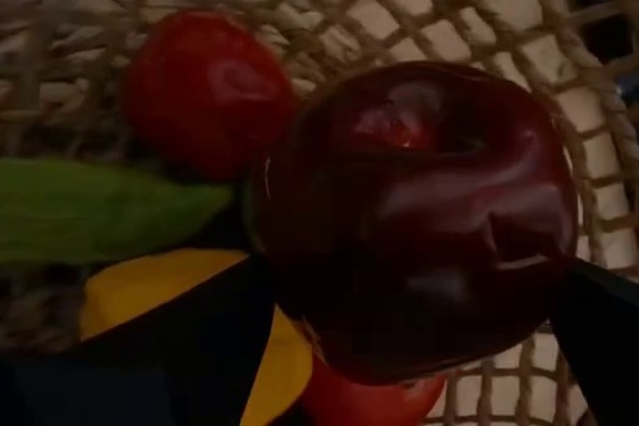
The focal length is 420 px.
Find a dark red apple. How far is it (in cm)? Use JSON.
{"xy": [410, 215], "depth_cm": 7.6}
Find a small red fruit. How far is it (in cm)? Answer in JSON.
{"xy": [206, 87], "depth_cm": 14.9}
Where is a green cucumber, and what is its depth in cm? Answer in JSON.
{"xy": [74, 209], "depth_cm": 14.4}
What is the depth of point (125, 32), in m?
0.173
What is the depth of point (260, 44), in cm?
16.2
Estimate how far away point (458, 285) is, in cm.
7.9
